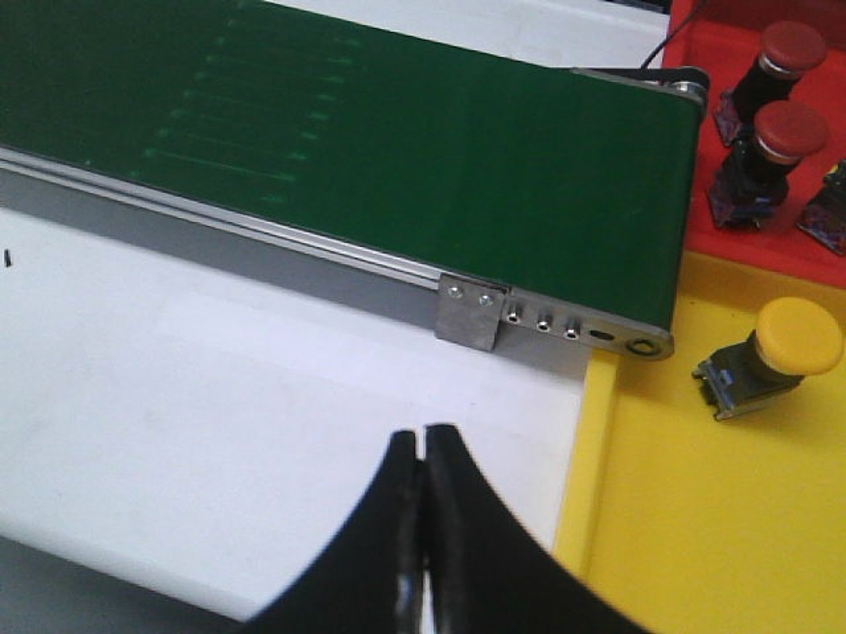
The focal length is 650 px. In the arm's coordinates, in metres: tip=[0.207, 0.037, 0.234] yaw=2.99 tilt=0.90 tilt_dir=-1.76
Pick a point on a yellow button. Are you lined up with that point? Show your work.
Yellow button: at (797, 333)
Going straight down, the gripper lands at: (418, 613)
Offset right in the image ≈ 0.170 m
Offset up in the image ≈ 0.105 m
Image right, in the arm's axes = (cos(yaw), sin(yaw)) = (cos(2.99), sin(2.99)) = (-0.989, 0.151)
Image up, in the arm's axes = (-sin(yaw), cos(yaw)) = (-0.151, -0.989)
Move = offset right × image right + offset up × image up = 0.170 × (-0.989, 0.151) + 0.105 × (-0.151, -0.989) = (-0.184, -0.078) m
New position = tip + move = (0.207, 0.037) + (-0.184, -0.078) = (0.023, -0.041) m
Length of the move = √((-0.184)² + (-0.078)²) = 0.200 m
Lined up (within 0.02 m)? 0.200 ≥ 0.02, so no
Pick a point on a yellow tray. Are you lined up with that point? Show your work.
Yellow tray: at (703, 525)
Going straight down, the gripper lands at: (418, 613)
Offset right in the image ≈ 0.143 m
Offset up in the image ≈ 0.039 m
Image right, in the arm's axes = (cos(yaw), sin(yaw)) = (cos(2.99), sin(2.99)) = (-0.989, 0.151)
Image up, in the arm's axes = (-sin(yaw), cos(yaw)) = (-0.151, -0.989)
Move = offset right × image right + offset up × image up = 0.143 × (-0.989, 0.151) + 0.039 × (-0.151, -0.989) = (-0.147, -0.017) m
New position = tip + move = (0.207, 0.037) + (-0.147, -0.017) = (0.060, 0.020) m
Length of the move = √((-0.147)² + (-0.017)²) = 0.148 m
Lined up (within 0.02 m)? 0.148 ≥ 0.02, so no
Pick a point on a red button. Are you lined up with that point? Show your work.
Red button: at (791, 45)
Going straight down, the gripper lands at: (418, 613)
Offset right in the image ≈ 0.220 m
Offset up in the image ≈ 0.291 m
Image right, in the arm's axes = (cos(yaw), sin(yaw)) = (cos(2.99), sin(2.99)) = (-0.989, 0.151)
Image up, in the arm's axes = (-sin(yaw), cos(yaw)) = (-0.151, -0.989)
Move = offset right × image right + offset up × image up = 0.220 × (-0.989, 0.151) + 0.291 × (-0.151, -0.989) = (-0.262, -0.255) m
New position = tip + move = (0.207, 0.037) + (-0.262, -0.255) = (-0.055, -0.218) m
Length of the move = √((-0.262)² + (-0.255)²) = 0.366 m
Lined up (within 0.02 m)? 0.366 ≥ 0.02, so no
